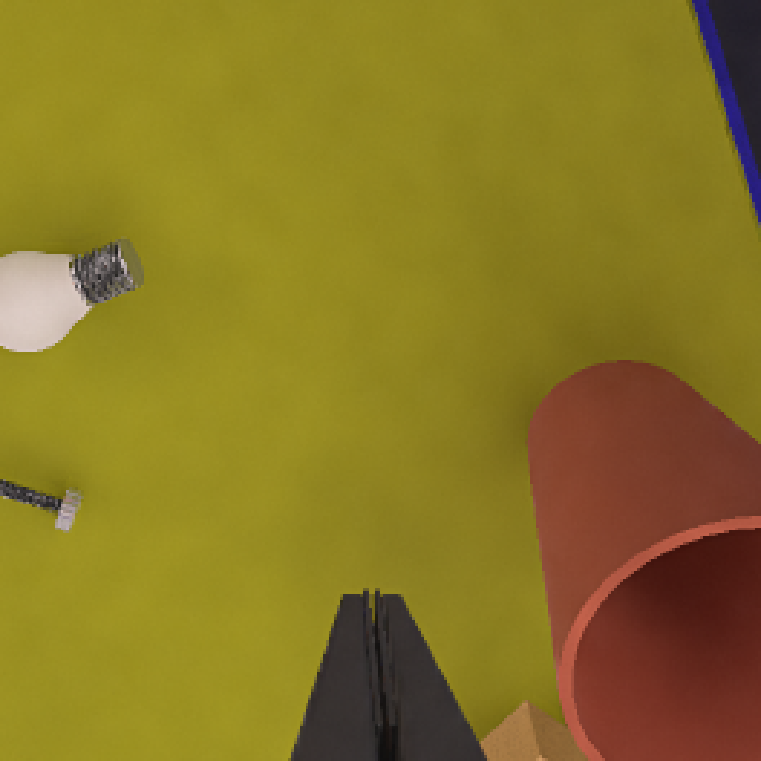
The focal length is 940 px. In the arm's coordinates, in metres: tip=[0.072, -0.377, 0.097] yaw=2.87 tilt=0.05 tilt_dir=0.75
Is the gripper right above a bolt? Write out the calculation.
Bolt: at (30, 497)
Going straight down, the gripper lands at: (352, 254)
Gap right in the picture ≈ -0.109 m
Gap up in the picture ≈ -0.089 m
Picture right, in the arm's axes = (cos(yaw), sin(yaw)) = (cos(2.87), sin(2.87)) = (-0.963, 0.268)
Picture up, in the arm's axes = (-sin(yaw), cos(yaw)) = (-0.268, -0.963)
Move = gap right · picture right + gap up · picture up = -0.109 · (-0.963, 0.268) + (-0.089) · (-0.268, -0.963) = (0.129, 0.056) m
Goal = tip + move = (0.072, -0.377) + (0.129, 0.056) = (0.201, -0.321) m
Length of the move = √(0.129² + 0.056²) = 0.141 m
Lined up (within 0.02 m)? 0.141 ≥ 0.02, so no
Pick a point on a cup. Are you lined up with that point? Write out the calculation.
Cup: at (716, 621)
Going straight down, the gripper lands at: (352, 254)
Gap right in the picture ≈ 0.108 m
Gap up in the picture ≈ -0.092 m
Picture right, in the arm's axes = (cos(yaw), sin(yaw)) = (cos(2.87), sin(2.87)) = (-0.963, 0.268)
Picture up, in the arm's axes = (-sin(yaw), cos(yaw)) = (-0.268, -0.963)
Move = gap right · picture right + gap up · picture up = 0.108 · (-0.963, 0.268) + (-0.092) · (-0.268, -0.963) = (-0.079, 0.118) m
Goal = tip + move = (0.072, -0.377) + (-0.079, 0.118) = (-0.007, -0.259) m
Length of the move = √((-0.079)² + 0.118²) = 0.142 m
Lined up (within 0.02 m)? 0.142 ≥ 0.02, so no
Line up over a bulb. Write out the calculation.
Bulb: at (50, 292)
Going straight down, the gripper lands at: (352, 254)
Gap right in the picture ≈ -0.091 m
Gap up in the picture ≈ -0.006 m
Picture right, in the arm's axes = (cos(yaw), sin(yaw)) = (cos(2.87), sin(2.87)) = (-0.963, 0.268)
Picture up, in the arm's axes = (-sin(yaw), cos(yaw)) = (-0.268, -0.963)
Move = gap right · picture right + gap up · picture up = -0.091 · (-0.963, 0.268) + (-0.006) · (-0.268, -0.963) = (0.089, -0.019) m
Goal = tip + move = (0.072, -0.377) + (0.089, -0.019) = (0.161, -0.396) m
Length of the move = √(0.089² + (-0.019)²) = 0.091 m
Lined up before moving (within 0.02 m)? 0.091 ≥ 0.02, so no
